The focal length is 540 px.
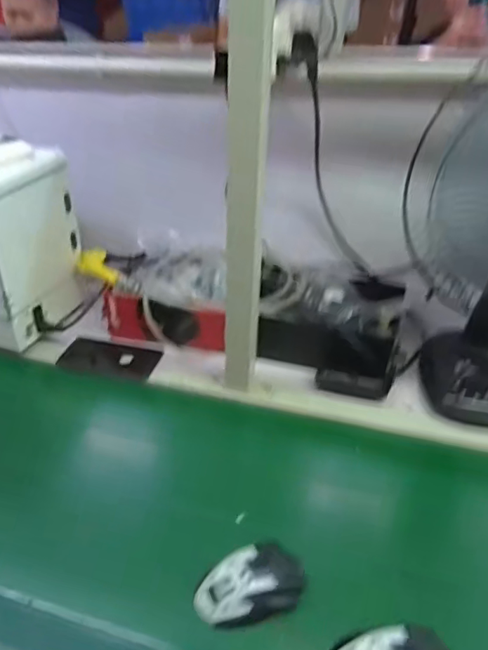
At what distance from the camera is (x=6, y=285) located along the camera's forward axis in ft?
2.66

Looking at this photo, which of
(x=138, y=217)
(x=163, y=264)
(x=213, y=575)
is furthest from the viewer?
(x=138, y=217)

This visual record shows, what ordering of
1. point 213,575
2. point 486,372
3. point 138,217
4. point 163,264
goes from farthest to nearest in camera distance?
point 138,217 > point 163,264 > point 486,372 > point 213,575

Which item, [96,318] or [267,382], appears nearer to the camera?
[267,382]

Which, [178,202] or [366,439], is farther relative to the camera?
[178,202]

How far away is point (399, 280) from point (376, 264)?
0.04 metres

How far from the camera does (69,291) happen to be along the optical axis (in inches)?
38.46

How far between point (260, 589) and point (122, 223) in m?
0.81

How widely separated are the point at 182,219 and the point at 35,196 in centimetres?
35.5

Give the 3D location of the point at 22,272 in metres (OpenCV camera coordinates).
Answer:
(-0.345, -0.078, 0.836)

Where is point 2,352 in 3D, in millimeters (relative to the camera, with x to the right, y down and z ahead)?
(-417, 50, 899)

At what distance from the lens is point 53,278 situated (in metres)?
0.92

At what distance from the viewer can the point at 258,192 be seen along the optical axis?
67.3 cm

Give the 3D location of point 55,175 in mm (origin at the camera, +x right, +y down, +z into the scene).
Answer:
(-297, -225, 876)

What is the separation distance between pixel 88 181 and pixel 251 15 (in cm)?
56.2

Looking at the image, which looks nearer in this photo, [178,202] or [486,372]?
[486,372]

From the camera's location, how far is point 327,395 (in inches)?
32.88

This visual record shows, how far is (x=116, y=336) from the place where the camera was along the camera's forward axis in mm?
944

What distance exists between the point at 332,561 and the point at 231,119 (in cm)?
63.1

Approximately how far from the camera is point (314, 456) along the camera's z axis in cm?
82.8

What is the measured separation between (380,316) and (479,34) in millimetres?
720

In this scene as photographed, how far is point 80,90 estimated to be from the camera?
0.97 meters

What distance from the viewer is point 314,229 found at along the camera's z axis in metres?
0.95
